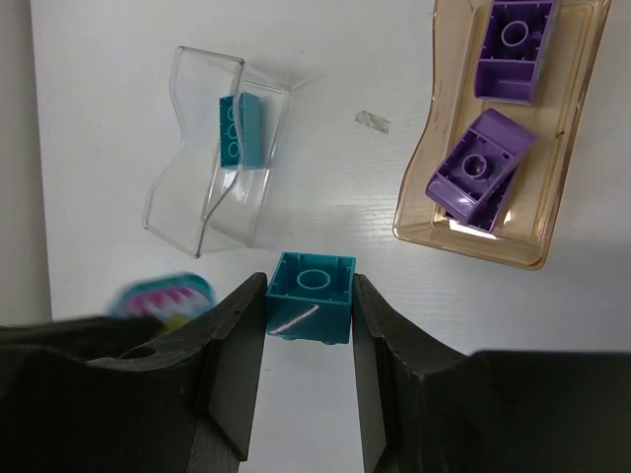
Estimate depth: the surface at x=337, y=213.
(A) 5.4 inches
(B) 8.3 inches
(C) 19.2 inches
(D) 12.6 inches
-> D
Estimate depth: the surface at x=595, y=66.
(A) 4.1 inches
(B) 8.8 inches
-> B
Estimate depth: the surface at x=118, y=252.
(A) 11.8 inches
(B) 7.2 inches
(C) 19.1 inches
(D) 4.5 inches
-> C
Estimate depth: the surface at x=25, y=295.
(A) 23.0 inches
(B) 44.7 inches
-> A
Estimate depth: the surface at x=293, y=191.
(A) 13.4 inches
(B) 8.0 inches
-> A
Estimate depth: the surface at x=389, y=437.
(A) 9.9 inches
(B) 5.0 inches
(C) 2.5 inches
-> C
